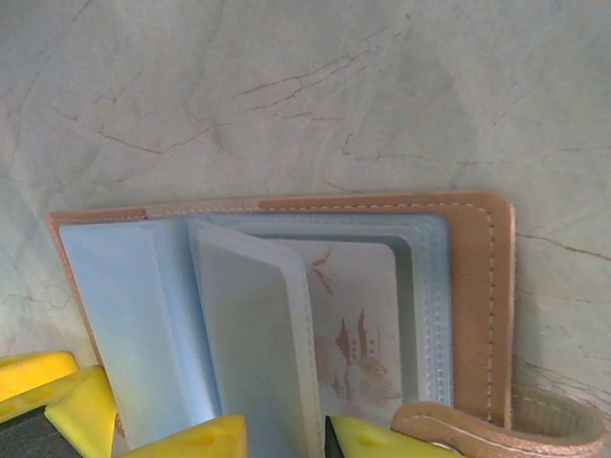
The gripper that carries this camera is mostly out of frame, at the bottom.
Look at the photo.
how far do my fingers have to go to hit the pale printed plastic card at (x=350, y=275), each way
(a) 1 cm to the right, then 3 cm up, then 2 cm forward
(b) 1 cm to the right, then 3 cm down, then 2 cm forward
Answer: a
